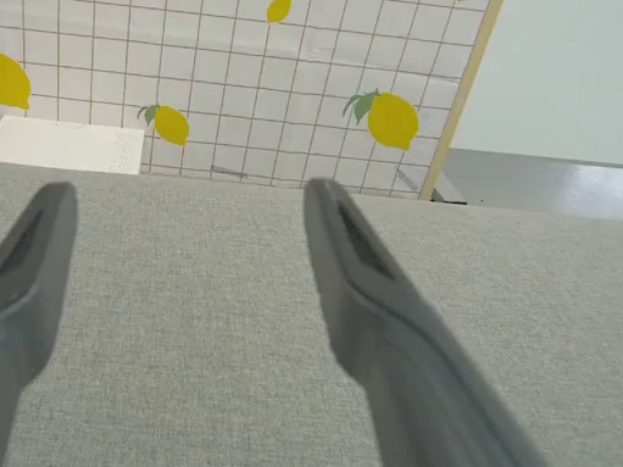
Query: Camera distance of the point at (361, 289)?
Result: It's roughly 93 millimeters from the lens.
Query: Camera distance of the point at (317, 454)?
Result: It's roughly 245 millimeters from the lens.
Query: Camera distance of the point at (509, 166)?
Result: It's roughly 1281 millimeters from the lens.
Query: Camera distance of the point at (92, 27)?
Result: It's roughly 770 millimeters from the lens.
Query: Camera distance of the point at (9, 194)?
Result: It's roughly 340 millimeters from the lens.
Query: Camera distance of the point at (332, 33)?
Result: It's roughly 848 millimeters from the lens.
